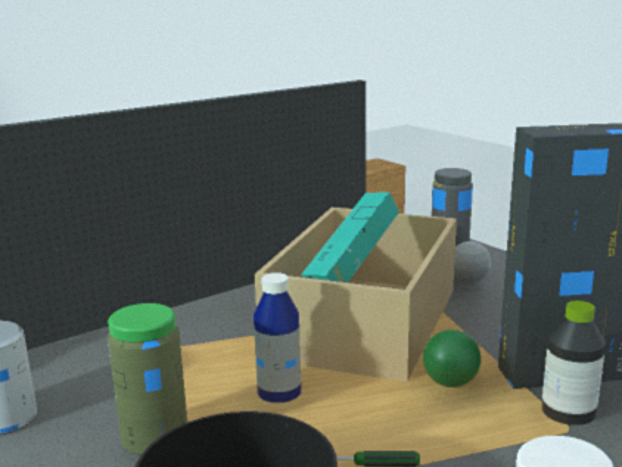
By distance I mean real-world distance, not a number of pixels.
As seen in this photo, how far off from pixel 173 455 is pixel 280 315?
0.232 meters

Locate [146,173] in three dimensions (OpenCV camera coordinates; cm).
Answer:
(-28.3, -10.3, 139.1)

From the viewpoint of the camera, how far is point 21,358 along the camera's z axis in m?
0.883

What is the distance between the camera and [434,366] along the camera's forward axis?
93.1 centimetres

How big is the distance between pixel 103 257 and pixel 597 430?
2.852 feet

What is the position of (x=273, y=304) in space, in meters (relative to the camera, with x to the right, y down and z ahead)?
(-0.043, 0.081, 0.903)

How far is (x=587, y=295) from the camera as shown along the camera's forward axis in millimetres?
919

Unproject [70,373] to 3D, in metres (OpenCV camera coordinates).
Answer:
(-0.307, 0.179, 1.019)

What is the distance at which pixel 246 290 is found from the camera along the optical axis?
126.1cm

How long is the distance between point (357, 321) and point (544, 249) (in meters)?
0.240

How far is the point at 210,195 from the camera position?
1479 mm

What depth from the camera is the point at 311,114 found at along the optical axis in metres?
1.574

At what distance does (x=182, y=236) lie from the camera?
4.804 ft

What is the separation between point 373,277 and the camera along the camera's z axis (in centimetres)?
127.2

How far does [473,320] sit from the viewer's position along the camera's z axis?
113.9 cm
